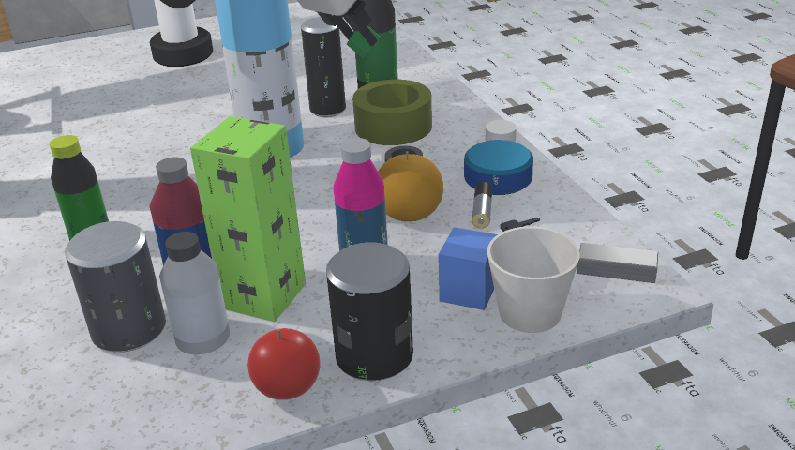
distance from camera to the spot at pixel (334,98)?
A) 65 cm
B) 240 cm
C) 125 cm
C

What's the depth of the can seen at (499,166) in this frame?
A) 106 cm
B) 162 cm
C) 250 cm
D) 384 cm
A

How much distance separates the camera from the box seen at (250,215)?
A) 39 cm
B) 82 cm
B

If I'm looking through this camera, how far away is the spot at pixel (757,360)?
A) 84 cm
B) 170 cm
B

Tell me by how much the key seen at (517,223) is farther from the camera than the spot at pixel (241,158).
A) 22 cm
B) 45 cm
A

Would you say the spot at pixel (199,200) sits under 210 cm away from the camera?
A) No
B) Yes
B

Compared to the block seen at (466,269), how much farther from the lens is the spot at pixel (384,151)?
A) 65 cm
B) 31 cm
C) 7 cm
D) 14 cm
B

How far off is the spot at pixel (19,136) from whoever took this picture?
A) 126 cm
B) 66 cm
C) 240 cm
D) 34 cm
A

